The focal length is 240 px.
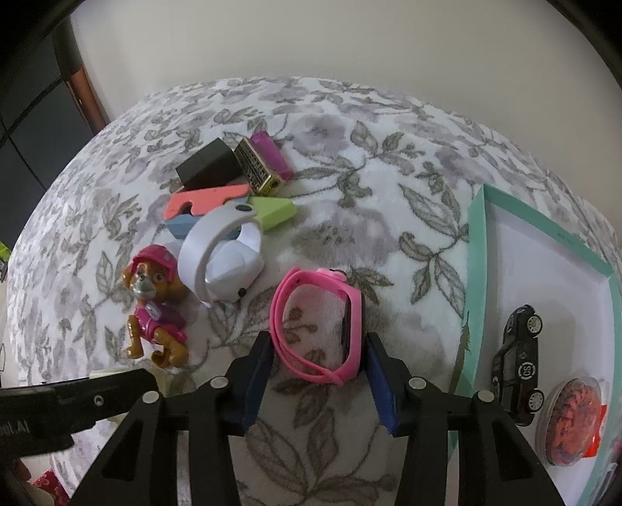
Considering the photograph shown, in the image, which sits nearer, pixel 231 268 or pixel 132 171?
pixel 231 268

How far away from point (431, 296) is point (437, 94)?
1.106 feet

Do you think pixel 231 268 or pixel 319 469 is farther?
pixel 231 268

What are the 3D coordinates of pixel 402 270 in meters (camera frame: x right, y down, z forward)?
(0.057, -0.002, 0.148)

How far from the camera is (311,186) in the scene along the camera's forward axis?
0.607ft

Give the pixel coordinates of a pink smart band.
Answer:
(318, 321)

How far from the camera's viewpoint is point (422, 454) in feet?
0.147

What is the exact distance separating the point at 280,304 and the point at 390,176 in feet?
0.476

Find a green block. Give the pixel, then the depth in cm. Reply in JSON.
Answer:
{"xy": [274, 210], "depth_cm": 15.9}

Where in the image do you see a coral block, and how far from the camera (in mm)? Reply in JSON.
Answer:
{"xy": [204, 200], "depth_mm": 160}

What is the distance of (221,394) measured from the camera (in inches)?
2.75

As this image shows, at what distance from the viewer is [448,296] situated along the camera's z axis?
0.139 m

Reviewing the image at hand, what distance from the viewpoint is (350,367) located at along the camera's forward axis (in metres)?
0.102

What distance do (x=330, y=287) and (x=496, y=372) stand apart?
0.373 ft

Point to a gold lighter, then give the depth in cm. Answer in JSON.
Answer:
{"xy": [258, 171], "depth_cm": 17.1}

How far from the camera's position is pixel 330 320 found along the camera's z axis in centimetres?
13.7

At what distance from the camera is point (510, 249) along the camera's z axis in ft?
0.485

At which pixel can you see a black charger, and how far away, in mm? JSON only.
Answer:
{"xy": [208, 167], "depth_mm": 170}

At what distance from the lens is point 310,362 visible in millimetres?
107

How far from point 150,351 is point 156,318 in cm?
3.8

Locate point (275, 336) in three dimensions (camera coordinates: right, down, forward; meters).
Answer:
(-0.020, 0.031, 0.116)

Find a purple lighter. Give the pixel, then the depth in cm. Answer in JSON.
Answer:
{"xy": [272, 153], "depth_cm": 19.6}

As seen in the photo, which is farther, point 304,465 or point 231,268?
point 231,268
